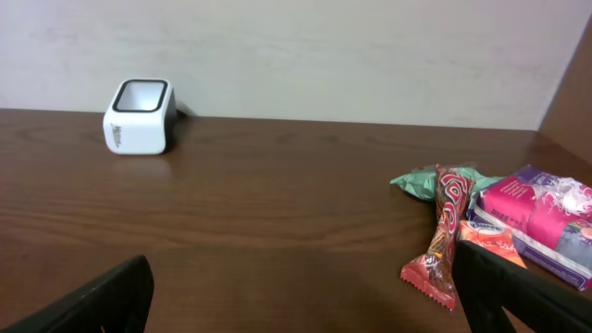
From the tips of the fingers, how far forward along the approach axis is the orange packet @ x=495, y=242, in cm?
Roughly 17.3 centimetres ahead of the tips.
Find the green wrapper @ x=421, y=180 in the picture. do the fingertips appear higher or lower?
In the picture, the fingertips appear lower than the green wrapper @ x=421, y=180.
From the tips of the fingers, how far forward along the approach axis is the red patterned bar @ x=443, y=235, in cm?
Roughly 18.0 centimetres ahead of the tips.
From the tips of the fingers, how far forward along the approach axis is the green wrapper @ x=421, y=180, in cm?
Roughly 27.6 centimetres ahead of the tips.
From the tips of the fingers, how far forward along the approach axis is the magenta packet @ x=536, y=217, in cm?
Roughly 19.3 centimetres ahead of the tips.
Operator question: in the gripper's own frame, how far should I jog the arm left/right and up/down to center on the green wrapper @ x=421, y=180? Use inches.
In the gripper's frame, pointing the fingers straight at the green wrapper @ x=421, y=180 calls for a shift of 6.5 inches to the right and 4.3 inches down.
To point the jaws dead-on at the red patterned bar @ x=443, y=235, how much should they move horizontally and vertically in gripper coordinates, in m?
The in-plane displacement from the gripper axis to the red patterned bar @ x=443, y=235 amounts to 0.154 metres to the right and 0.123 metres down.
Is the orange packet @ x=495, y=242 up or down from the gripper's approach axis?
In gripper coordinates, pointing straight at the orange packet @ x=495, y=242 requires the gripper to move down.
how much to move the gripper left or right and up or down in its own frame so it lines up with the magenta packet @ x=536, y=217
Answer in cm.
To center the magenta packet @ x=536, y=217 on the tool axis, the gripper moves 25.7 centimetres to the right and 11.0 centimetres down.
